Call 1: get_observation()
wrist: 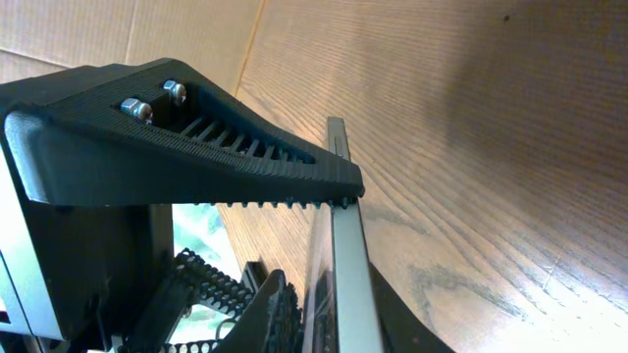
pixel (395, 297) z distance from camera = 75 millimetres.
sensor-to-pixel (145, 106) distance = 83 millimetres.
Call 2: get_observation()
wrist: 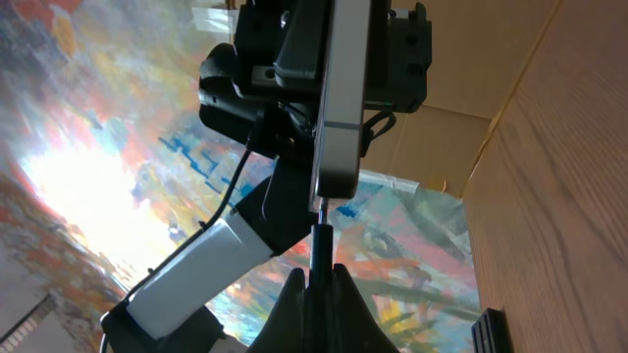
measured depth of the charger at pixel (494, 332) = 436 millimetres.
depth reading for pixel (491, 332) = 439 millimetres.
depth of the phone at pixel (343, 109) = 64 millimetres.
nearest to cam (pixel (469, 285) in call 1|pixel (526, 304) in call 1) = Pixel (526, 304) in call 1.
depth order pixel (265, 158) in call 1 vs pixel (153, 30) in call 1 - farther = Pixel (153, 30) in call 1.
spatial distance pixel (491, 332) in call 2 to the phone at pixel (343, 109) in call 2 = 505 millimetres.
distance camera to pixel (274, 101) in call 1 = 520 millimetres.
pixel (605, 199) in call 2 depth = 317 millimetres.
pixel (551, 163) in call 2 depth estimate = 425 millimetres.
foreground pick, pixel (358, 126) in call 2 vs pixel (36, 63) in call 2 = Pixel (358, 126) in call 2.
